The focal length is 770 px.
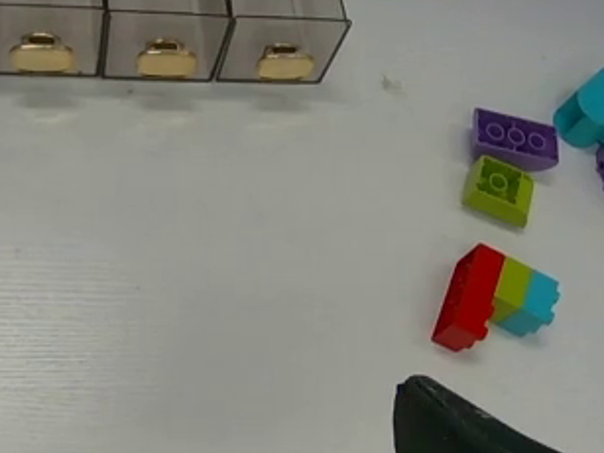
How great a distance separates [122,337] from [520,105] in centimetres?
35.3

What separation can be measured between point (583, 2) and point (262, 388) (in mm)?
440

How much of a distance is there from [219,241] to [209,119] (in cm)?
9.1

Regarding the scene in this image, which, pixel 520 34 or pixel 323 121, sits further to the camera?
pixel 520 34

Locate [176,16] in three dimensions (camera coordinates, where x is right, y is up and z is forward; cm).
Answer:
(-7.8, 12.8, 48.1)

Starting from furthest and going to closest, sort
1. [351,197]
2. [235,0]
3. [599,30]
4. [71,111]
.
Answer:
[599,30] → [235,0] → [351,197] → [71,111]

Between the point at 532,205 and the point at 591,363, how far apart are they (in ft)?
0.39

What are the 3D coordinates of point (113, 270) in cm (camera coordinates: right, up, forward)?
(-11.6, -2.7, 46.1)

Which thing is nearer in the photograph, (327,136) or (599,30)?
(327,136)

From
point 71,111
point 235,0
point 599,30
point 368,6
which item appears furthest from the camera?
point 599,30

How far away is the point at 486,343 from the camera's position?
0.51 m

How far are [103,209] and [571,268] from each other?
1.063 feet

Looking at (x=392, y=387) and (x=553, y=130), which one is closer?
(x=392, y=387)

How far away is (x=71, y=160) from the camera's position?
48.6cm

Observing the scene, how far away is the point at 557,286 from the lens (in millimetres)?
511

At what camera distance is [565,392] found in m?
0.51

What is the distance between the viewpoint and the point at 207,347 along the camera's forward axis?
45.7 cm

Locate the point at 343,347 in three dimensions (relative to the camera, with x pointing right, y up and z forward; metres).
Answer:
(0.025, -0.076, 0.483)

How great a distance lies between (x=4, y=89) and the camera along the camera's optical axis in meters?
0.49

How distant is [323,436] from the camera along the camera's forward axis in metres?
0.45

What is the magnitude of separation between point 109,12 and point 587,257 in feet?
1.20

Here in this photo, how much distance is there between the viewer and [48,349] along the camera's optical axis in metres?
0.43

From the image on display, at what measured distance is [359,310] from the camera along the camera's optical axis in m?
0.50
